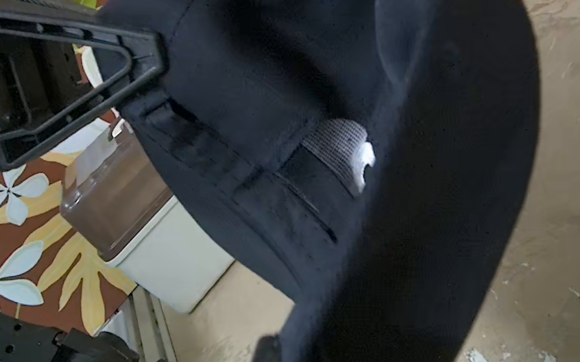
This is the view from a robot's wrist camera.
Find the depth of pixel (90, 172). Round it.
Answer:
22in.
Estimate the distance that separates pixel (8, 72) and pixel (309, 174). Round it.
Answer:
5in.
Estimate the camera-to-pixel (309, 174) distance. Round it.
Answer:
8in.
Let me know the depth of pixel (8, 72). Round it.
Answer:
7in.
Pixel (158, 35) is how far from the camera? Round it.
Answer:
7in.
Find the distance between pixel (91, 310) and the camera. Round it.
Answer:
30in.
